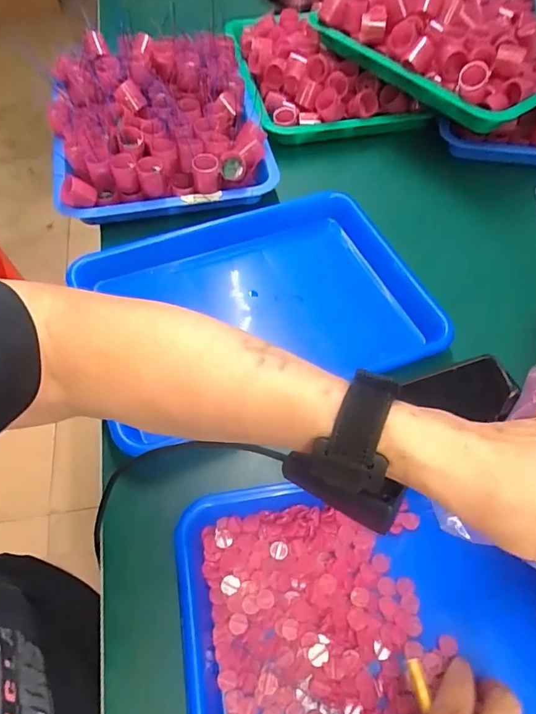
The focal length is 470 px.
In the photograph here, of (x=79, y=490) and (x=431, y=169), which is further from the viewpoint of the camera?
(x=79, y=490)

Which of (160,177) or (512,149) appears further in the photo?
(512,149)

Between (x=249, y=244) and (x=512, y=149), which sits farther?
(x=512, y=149)

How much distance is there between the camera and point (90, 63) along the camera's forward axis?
604 millimetres

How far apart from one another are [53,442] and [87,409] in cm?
95.0

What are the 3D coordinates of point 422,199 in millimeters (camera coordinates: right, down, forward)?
(208, -205, 665)

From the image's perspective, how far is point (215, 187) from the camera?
1.869 ft

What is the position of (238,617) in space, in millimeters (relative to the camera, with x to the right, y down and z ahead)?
(-21, 189, 314)

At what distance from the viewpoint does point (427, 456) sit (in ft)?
0.649

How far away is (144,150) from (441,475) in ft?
1.726

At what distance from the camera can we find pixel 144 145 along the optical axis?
22.82 inches

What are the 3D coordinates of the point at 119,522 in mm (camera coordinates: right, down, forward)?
(-123, 139, 371)

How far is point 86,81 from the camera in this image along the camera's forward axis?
0.627m

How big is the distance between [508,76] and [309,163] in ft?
0.806

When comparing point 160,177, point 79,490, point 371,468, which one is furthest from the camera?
point 79,490

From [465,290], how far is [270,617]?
1.583 feet

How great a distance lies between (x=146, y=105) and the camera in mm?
593

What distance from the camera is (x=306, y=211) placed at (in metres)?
0.568

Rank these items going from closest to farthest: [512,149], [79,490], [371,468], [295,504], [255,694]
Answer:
[371,468] < [255,694] < [295,504] < [512,149] < [79,490]

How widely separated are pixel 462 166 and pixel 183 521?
58.3 cm

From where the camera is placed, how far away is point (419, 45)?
59.1cm

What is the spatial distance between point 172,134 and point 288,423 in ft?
1.558

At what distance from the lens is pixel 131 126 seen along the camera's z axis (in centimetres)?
58.1
